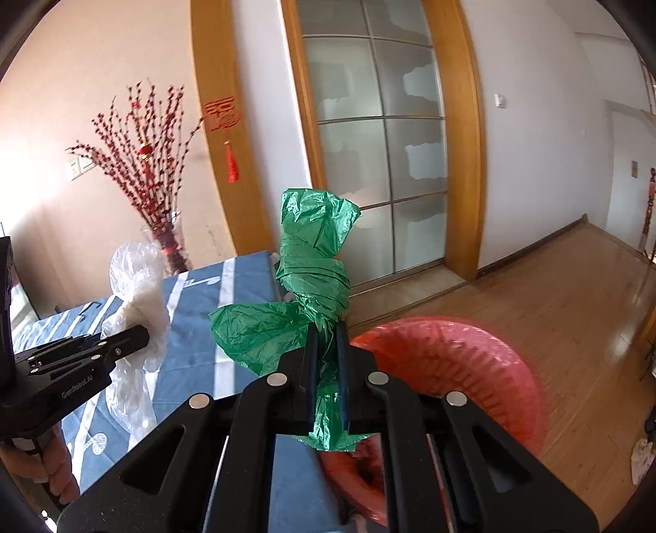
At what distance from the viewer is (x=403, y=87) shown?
113.1cm

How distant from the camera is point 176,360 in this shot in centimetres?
31.7

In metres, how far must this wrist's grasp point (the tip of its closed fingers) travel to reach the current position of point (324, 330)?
0.02

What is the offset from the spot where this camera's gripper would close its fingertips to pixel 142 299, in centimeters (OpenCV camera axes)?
(-15.1, -1.0, 3.5)

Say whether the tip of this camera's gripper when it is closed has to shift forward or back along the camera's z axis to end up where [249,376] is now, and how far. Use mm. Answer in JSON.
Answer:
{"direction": "forward", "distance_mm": 159}

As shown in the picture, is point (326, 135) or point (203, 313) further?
point (326, 135)

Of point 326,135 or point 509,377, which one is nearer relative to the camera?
point 509,377

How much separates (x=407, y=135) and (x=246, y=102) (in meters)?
0.94

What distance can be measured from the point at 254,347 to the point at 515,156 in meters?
1.88

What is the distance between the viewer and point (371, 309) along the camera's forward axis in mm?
1497

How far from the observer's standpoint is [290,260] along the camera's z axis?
0.423ft

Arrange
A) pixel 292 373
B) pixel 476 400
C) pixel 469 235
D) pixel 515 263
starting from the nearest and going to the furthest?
1. pixel 292 373
2. pixel 476 400
3. pixel 469 235
4. pixel 515 263

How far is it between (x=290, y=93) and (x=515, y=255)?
6.375 ft

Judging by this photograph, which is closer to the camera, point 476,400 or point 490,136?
point 476,400

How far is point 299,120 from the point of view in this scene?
83.8 centimetres

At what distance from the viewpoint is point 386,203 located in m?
1.44

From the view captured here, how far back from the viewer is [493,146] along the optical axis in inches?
45.10

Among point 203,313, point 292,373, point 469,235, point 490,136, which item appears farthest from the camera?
point 469,235

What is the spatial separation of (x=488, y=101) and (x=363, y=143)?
0.83m

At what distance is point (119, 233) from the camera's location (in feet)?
2.60

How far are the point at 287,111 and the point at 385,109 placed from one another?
2.155 feet

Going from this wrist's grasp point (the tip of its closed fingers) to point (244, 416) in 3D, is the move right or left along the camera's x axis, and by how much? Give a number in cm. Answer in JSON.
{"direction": "left", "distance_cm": 2.4}

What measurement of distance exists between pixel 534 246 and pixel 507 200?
2.487ft

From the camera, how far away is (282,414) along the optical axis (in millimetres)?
67

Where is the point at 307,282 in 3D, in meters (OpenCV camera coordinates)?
(-0.010, 0.008, 0.124)

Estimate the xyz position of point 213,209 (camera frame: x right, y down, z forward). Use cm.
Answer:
(-43.9, -22.1, 89.3)

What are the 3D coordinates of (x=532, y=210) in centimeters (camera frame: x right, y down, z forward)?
(165.1, -44.9, 150.2)
